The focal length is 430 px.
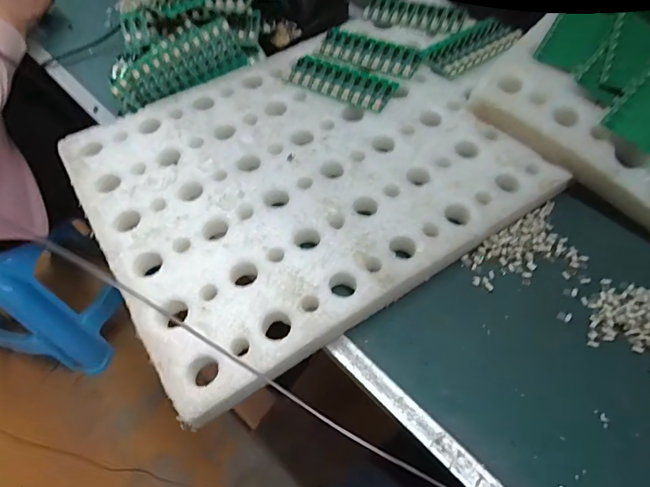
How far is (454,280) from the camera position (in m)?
0.42

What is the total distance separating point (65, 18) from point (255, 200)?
1.753ft

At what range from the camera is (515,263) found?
428 mm

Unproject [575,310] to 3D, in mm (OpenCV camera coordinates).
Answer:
(234, 62, 400)

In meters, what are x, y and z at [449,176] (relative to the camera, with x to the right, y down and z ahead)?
(0.133, -0.072, 0.454)

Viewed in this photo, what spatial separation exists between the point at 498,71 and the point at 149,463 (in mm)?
1074

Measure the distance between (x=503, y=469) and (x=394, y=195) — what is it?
26.0 cm

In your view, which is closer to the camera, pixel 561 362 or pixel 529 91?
pixel 561 362

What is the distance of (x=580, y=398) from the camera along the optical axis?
35.8 cm

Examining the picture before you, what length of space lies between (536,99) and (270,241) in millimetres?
325

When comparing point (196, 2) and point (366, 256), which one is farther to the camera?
point (196, 2)

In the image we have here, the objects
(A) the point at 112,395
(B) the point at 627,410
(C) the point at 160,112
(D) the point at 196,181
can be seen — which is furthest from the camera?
(A) the point at 112,395

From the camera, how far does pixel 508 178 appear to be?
446 mm

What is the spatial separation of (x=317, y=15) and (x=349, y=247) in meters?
0.40

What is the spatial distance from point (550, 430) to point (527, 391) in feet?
0.11

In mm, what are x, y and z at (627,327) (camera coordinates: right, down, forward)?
(272, 76, 384)

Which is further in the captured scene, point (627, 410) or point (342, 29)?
point (342, 29)

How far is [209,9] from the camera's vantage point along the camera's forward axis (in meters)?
0.55

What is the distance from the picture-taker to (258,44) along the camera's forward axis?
57.6 centimetres

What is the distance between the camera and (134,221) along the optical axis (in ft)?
1.43

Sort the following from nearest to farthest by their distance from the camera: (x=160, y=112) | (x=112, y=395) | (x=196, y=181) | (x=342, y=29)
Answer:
(x=196, y=181), (x=160, y=112), (x=342, y=29), (x=112, y=395)

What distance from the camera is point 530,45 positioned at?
49.2cm

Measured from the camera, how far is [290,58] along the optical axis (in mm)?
573
